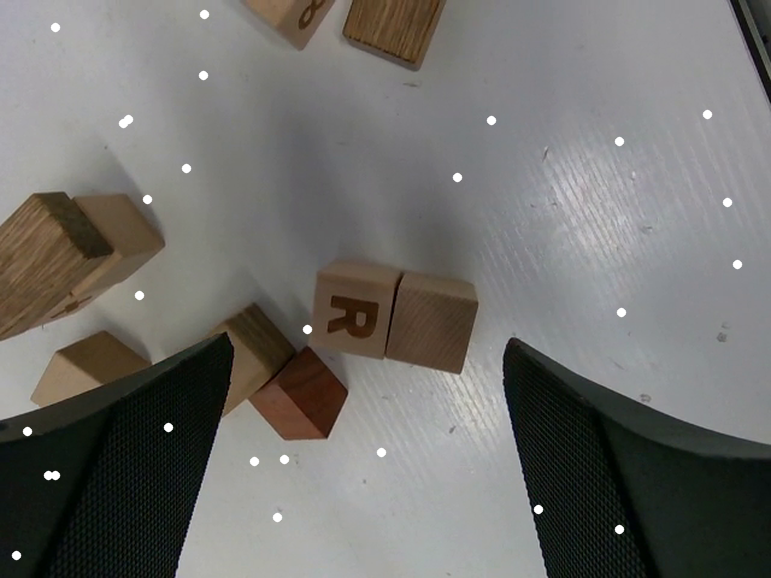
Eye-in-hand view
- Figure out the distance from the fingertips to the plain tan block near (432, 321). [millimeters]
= 36
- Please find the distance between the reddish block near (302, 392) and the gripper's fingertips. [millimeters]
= 48
